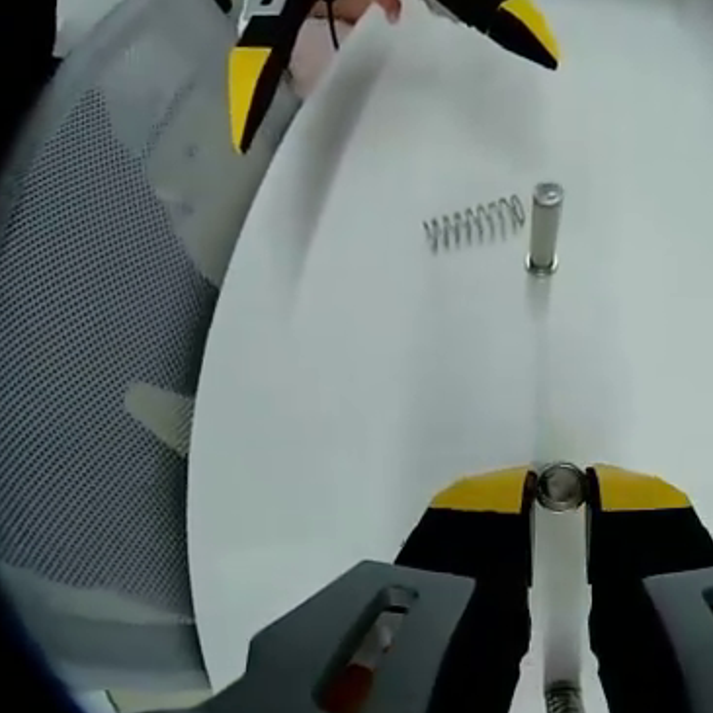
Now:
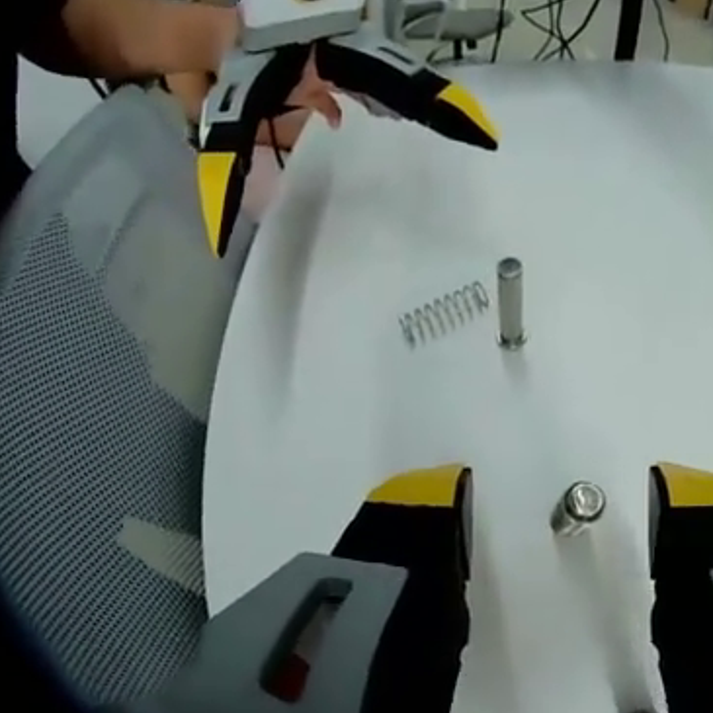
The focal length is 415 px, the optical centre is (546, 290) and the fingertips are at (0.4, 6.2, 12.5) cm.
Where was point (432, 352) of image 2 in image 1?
[454, 262]
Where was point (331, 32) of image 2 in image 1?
out of view
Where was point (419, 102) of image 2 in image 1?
[480, 9]
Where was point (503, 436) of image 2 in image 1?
[508, 370]
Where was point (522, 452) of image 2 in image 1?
[524, 391]
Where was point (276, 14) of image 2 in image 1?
out of view
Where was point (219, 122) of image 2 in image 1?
[259, 15]
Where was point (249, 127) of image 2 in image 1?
[291, 21]
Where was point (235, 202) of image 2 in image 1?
[266, 97]
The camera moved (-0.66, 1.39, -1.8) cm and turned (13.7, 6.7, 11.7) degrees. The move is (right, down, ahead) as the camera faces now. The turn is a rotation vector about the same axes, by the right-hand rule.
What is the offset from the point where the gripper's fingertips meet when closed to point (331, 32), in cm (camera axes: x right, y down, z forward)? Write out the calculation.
Same point in image 1: out of view, so can't triangulate
Depth: about 18.0 cm
Right of the camera: about -12.4 cm
Down from the camera: about -14.8 cm
Offset = (right, down, depth) - fingertips = (-12.4, -14.8, 18.0) - (0.4, 6.2, 12.5) = (-12.8, -21.0, 5.5) cm
Would closing now pinch that exact spot? no
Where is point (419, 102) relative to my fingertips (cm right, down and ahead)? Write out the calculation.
Same point in image 1: (480, 9)
Lens distortion: too large to triangulate
Depth: about 21.1 cm
Right of the camera: about -7.3 cm
Down from the camera: about -10.7 cm
Offset = (right, down, depth) - fingertips = (-7.3, -10.7, 21.1) - (0.4, 6.2, 12.5) = (-7.7, -16.9, 8.6) cm
Would closing now pinch that exact spot? no
